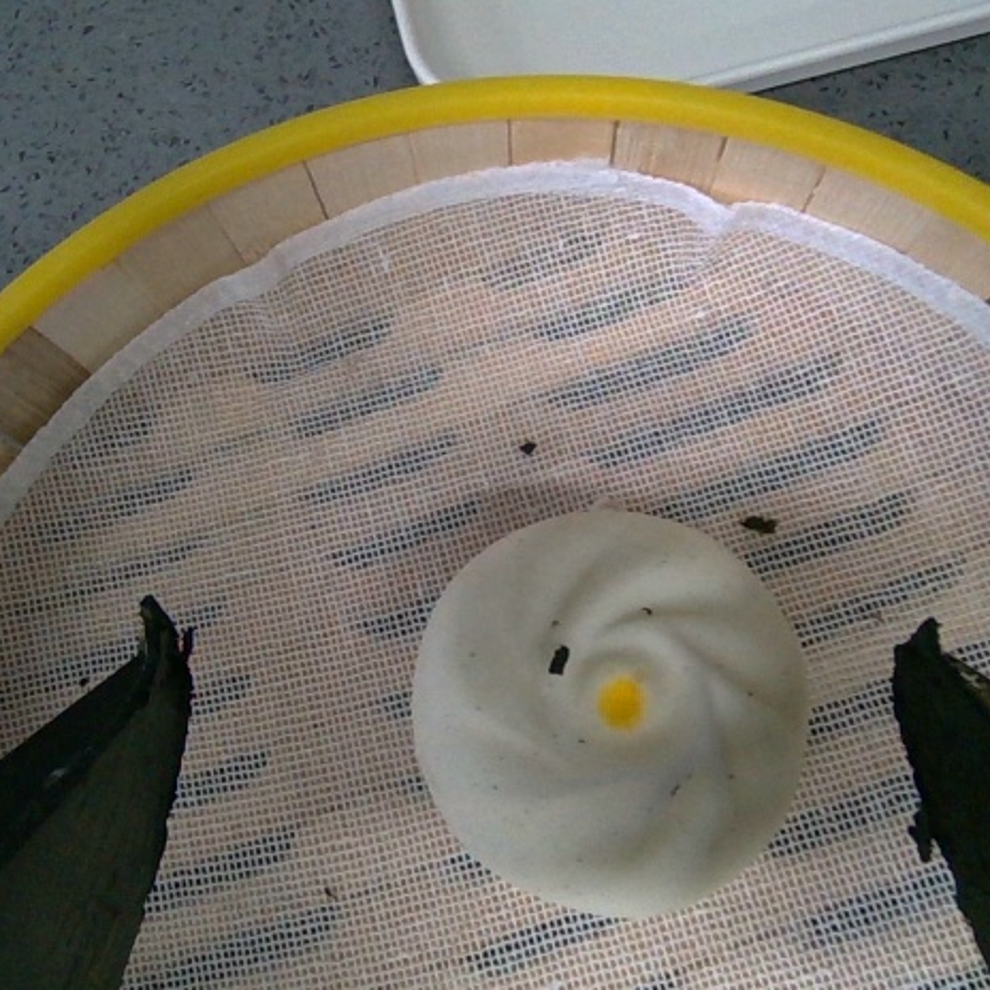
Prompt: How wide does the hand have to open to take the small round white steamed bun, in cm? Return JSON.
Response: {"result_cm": 5.3}

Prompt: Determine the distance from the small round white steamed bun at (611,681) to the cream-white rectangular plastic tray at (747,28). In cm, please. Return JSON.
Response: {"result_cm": 17.9}

